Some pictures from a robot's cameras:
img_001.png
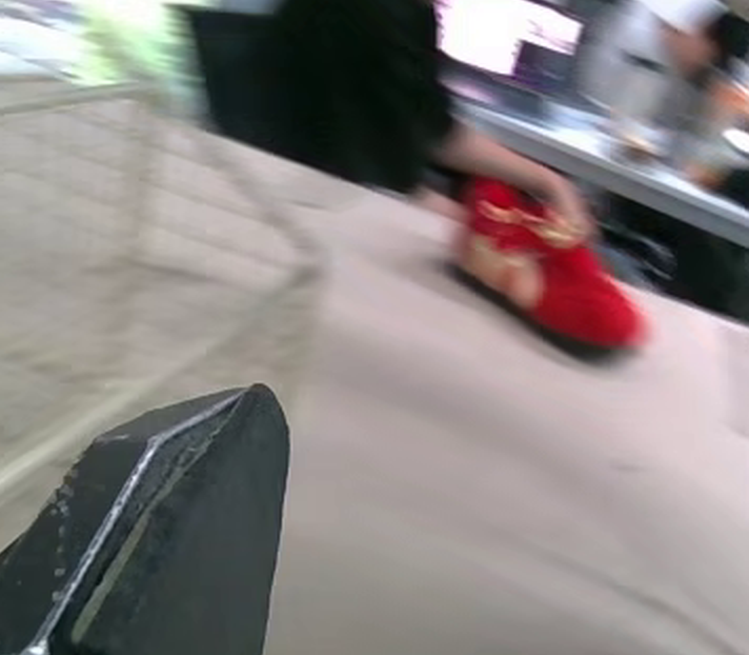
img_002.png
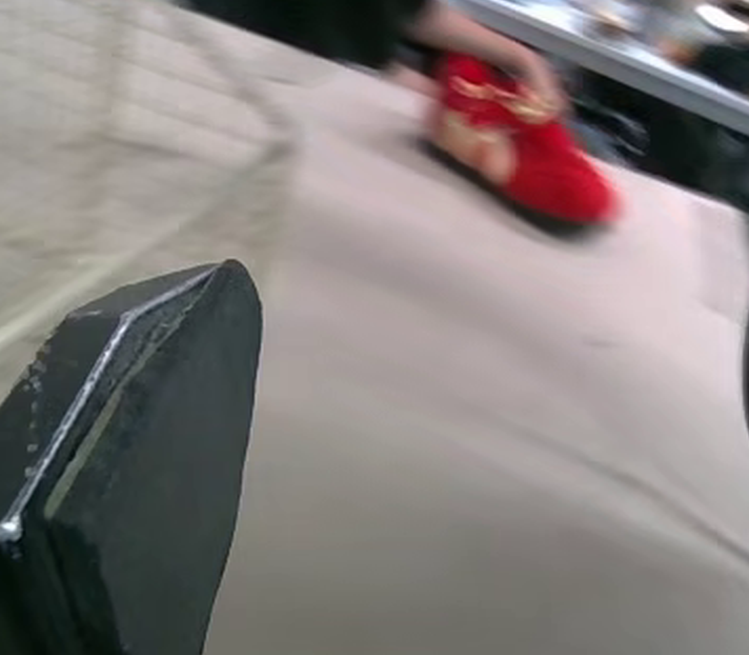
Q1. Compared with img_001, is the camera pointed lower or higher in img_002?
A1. lower

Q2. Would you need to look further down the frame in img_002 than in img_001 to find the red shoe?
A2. no

